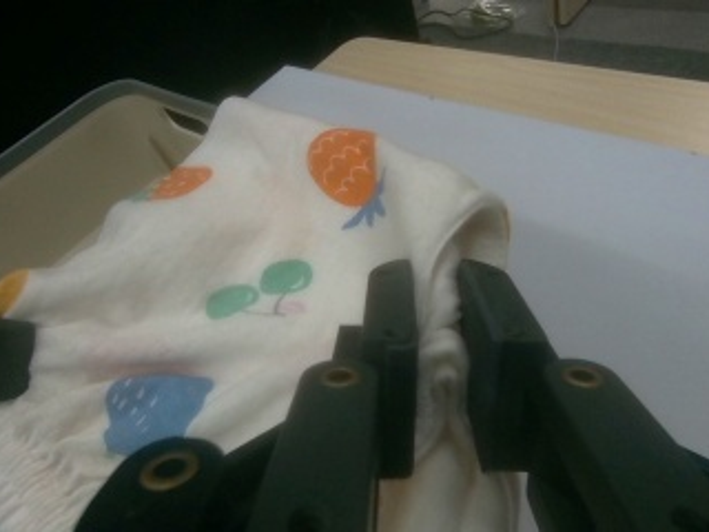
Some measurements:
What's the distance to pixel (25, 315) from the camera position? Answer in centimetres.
12.2 cm.
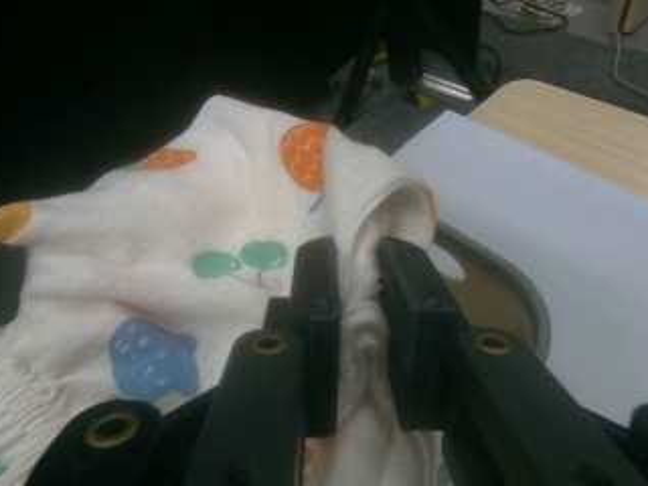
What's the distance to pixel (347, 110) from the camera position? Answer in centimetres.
137.4 cm.
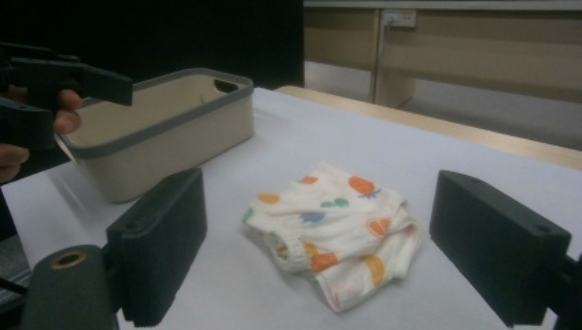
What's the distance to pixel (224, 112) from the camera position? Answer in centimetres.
43.4 cm.
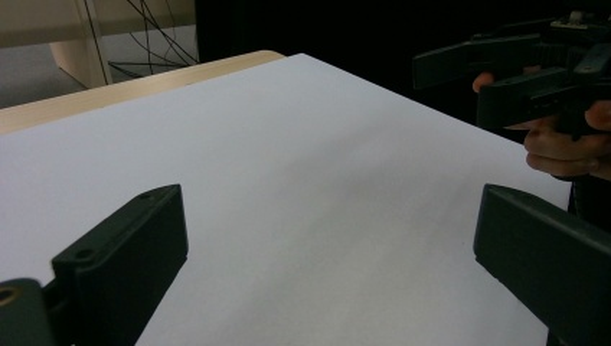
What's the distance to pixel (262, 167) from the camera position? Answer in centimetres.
34.5 cm.
